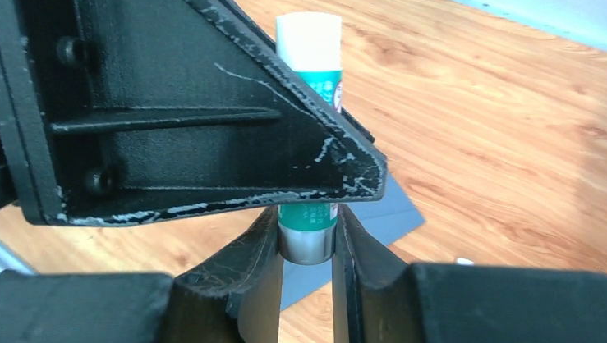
Query: Need depth of the point at x=17, y=290 from the camera. Report lengths in inches. Digits only.
Result: 1.3
Query: What's the straight distance from the point at x=284, y=21 over to the point at x=163, y=195 (inches)? Digits only.
Result: 2.2
Query: Estimate depth: the point at x=564, y=313. Report lengths in inches. Digits only.
Result: 1.2
Query: Find the distance between the point at x=564, y=313 and the point at x=529, y=69. Report lengths in inches. Digits only.
Result: 24.5
